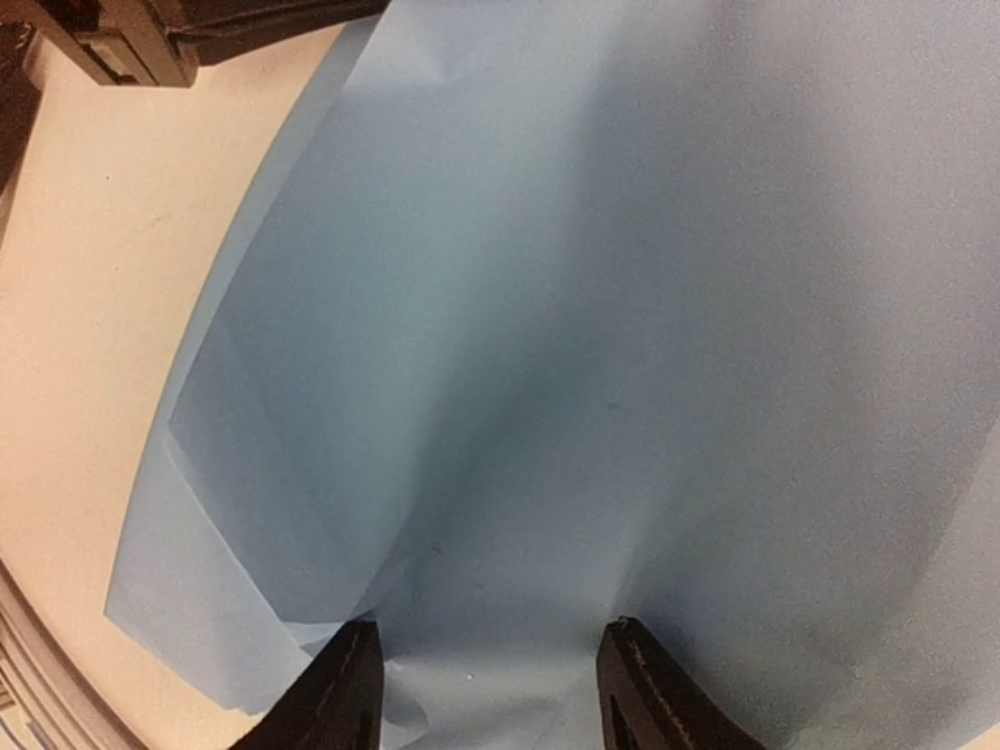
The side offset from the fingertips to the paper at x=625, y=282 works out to 2.5 cm right.
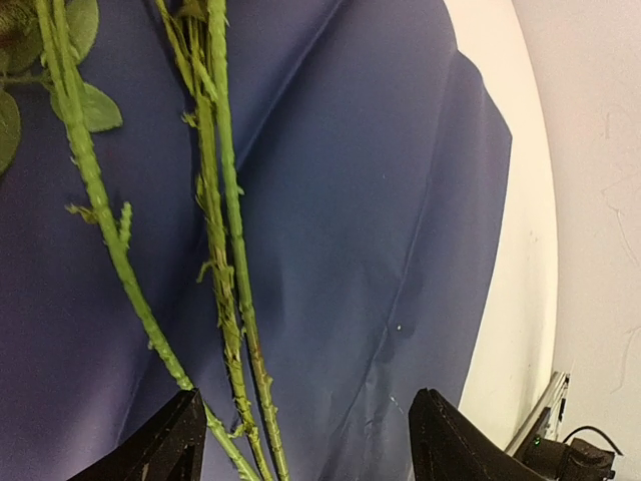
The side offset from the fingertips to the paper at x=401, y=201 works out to 5.5 cm right.
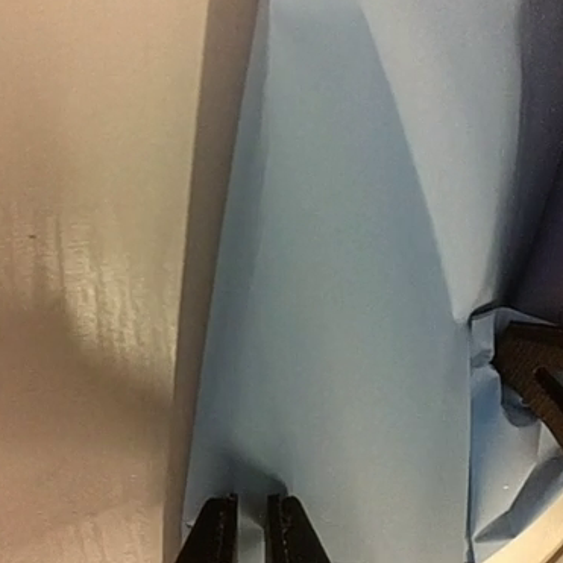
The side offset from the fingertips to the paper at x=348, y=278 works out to 1.9 cm right.
